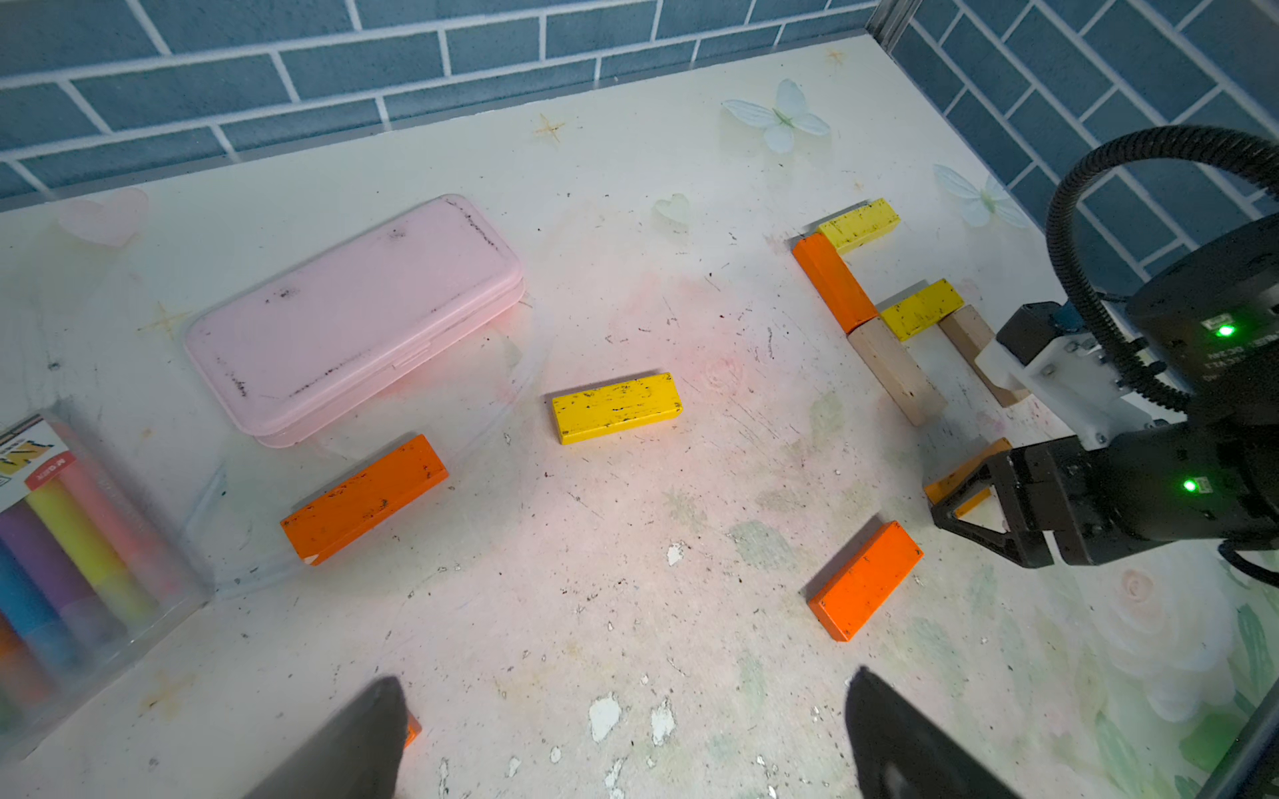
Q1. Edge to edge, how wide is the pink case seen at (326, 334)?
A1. 9.2 centimetres or so.

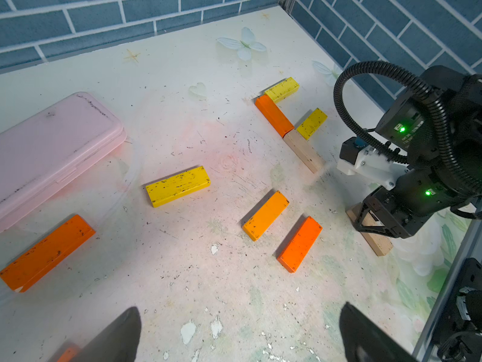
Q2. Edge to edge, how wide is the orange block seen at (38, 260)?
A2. 3.2 centimetres or so.

